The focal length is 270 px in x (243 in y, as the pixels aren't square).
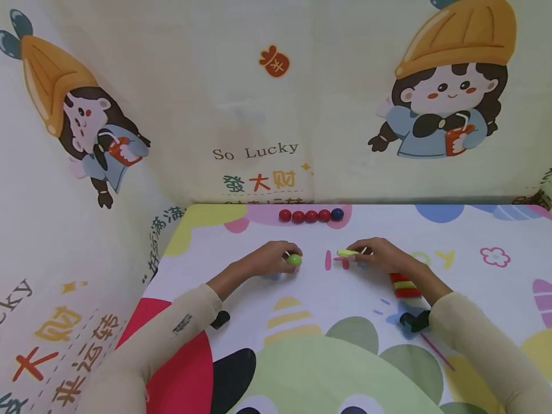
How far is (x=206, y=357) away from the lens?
50.4 centimetres

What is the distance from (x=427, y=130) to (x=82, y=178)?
2.395ft

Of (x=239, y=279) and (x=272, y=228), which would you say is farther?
(x=272, y=228)

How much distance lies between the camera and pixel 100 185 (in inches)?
23.85

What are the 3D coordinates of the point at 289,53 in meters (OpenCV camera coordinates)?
(0.027, -0.327, 0.508)

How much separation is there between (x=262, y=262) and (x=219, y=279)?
83 mm

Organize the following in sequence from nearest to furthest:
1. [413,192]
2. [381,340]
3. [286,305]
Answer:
1. [381,340]
2. [286,305]
3. [413,192]

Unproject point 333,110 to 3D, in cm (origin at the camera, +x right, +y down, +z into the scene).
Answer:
(13.0, -24.2, 59.2)

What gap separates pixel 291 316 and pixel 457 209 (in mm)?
528

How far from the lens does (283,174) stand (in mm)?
728

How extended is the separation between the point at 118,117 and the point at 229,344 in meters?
0.61

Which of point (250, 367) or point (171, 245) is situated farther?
point (171, 245)

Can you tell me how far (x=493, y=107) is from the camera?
530 millimetres

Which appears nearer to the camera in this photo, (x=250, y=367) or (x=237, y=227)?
(x=250, y=367)

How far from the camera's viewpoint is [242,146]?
654 mm

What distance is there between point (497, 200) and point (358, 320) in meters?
0.57

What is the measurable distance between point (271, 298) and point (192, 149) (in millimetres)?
442

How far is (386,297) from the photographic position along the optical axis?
0.54 meters

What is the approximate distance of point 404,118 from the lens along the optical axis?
1.851ft

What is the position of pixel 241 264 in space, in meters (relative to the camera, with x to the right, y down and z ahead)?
(-0.064, 0.121, 0.510)

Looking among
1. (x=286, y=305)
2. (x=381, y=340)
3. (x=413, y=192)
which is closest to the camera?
(x=381, y=340)

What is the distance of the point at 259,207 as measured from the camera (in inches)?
31.33

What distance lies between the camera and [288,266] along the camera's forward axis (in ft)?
1.83
